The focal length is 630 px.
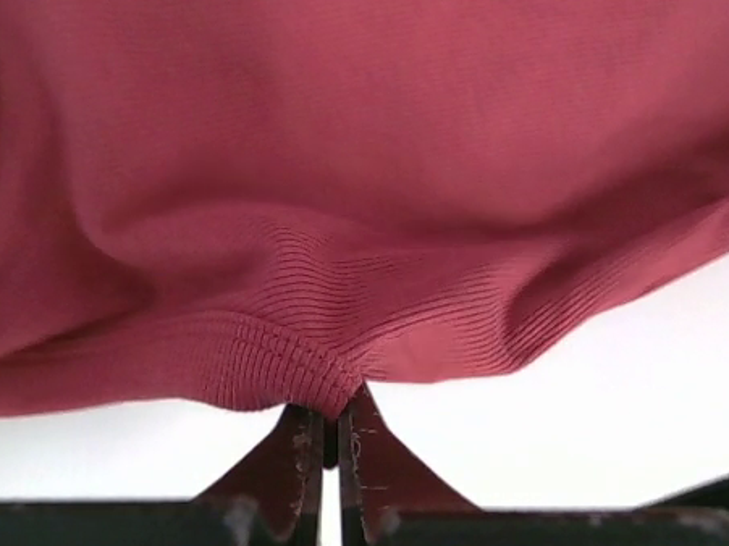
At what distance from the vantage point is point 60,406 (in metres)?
0.158

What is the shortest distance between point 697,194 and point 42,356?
0.635 ft

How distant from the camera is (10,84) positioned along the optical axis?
13.9 cm

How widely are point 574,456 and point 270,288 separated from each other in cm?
17.9

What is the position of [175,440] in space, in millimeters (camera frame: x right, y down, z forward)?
(-60, 53, 194)

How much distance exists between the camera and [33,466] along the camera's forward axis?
181 millimetres

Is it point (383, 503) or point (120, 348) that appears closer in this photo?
point (383, 503)

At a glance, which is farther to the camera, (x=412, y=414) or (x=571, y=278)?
(x=412, y=414)

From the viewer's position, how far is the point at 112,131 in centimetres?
14.7

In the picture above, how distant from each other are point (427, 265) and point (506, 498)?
13.8cm

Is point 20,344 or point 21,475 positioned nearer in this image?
point 20,344

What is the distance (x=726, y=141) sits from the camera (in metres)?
0.206

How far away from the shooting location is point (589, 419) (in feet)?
0.835

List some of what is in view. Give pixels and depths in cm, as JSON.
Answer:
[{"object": "ribbed hem", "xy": [288, 369], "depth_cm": 13.2}]

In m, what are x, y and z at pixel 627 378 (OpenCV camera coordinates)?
(0.105, 0.042, 0.253)

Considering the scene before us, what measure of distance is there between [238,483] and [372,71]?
115 millimetres

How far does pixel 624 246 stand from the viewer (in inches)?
7.23

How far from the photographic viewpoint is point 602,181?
199 millimetres
